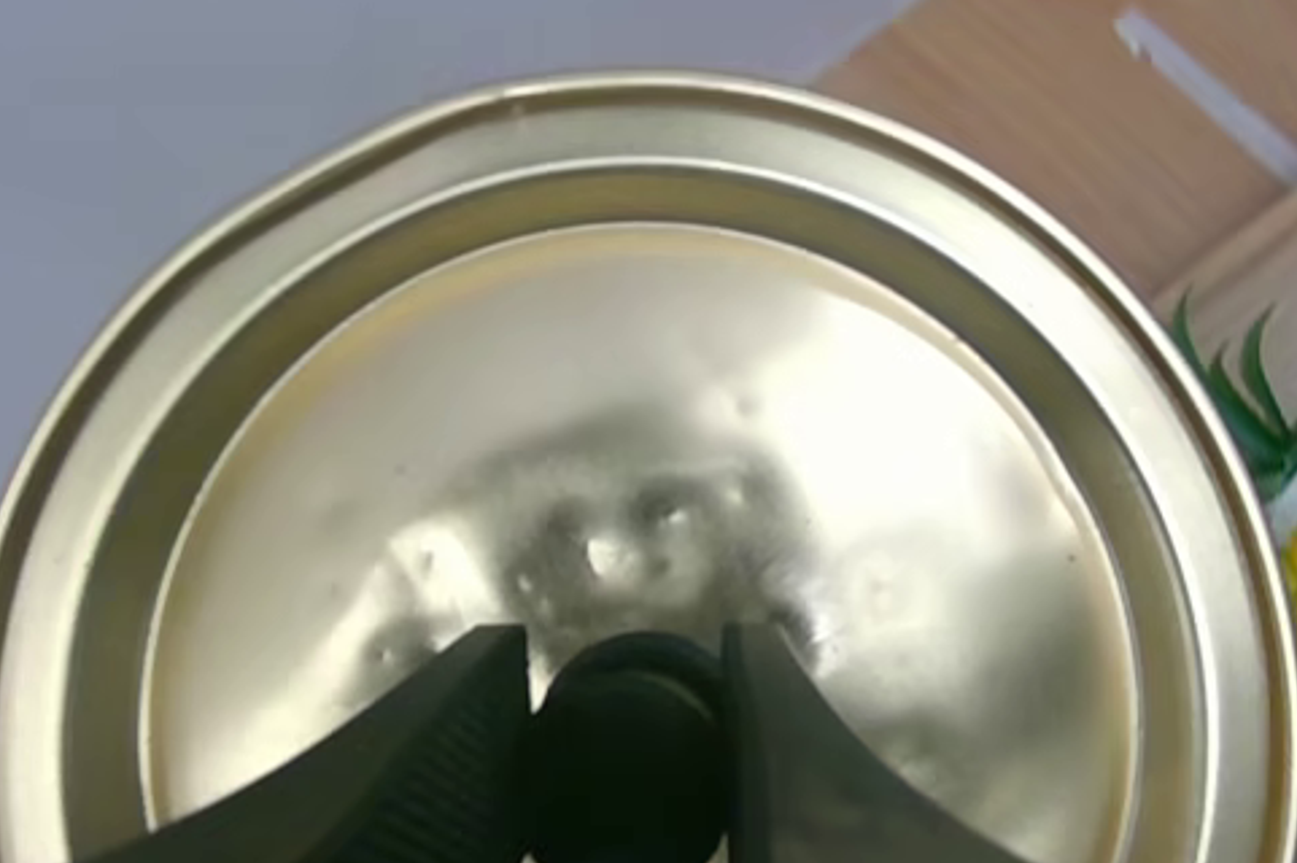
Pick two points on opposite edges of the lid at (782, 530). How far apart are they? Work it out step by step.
Actual span ≈ 16.1 cm
Endpoints: (28, 452), (1275, 581)
Apparent span = √((1275 - 28)² + (581 - 452)²) = 1254 px
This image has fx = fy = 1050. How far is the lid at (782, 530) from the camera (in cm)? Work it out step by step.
Distance from the camera = focal length · actual span / apparent span = 1050 · 16.1 / 1254 = 13.5 cm
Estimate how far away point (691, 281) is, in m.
0.148
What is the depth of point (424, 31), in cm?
42.5
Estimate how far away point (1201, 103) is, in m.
0.367
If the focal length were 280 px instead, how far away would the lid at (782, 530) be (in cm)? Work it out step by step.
Distance from the camera = focal length · actual span / apparent span = 280 · 16.1 / 1254 = 3.6 cm
